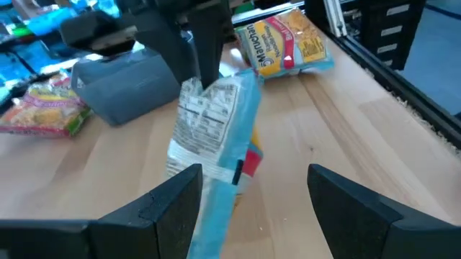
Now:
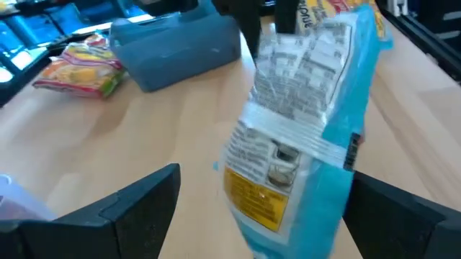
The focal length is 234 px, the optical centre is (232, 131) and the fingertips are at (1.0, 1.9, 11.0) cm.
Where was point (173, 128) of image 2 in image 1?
[140, 160]
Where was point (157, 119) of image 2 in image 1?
[124, 152]
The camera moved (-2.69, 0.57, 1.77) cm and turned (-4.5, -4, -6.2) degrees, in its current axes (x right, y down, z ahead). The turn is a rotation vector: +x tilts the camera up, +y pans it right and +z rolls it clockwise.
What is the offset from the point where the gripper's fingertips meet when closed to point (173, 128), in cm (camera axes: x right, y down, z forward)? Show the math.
Same point in image 1: (140, 160)
Lens distortion: small
With the camera's turn undone = (140, 160) rotated by (4.5, 4, 6.2) degrees = (157, 132)
Shift in x = 157 − 173 = -16 px
Pixels from centre = 157 − 232 = -75 px
Depth = (focal length × move right − pixels from centre × move ahead) ÷ shift = (234 × (-2.69) − (-75) × 1.77) ÷ (-16) = (-629.46 − (-132.75)) ÷ (-16) = -496.71 ÷ (-16) = 31.0 cm
Right of the camera = (x − centre x) × depth ÷ focal length = (173 − 232) × 31.0 ÷ 234 = -7.8 cm
Down from the camera = (y − centre y) × depth ÷ focal length = (128 − 131) × 31.0 ÷ 234 = -0.4 cm
From the fingertips = (right, down, depth) − fingertips = (-7.8, -0.4, 31.0) − (1.0, 1.9, 11.0) = (-8.8, -2.3, 20.0) cm
Is that point where the fingertips would close? no
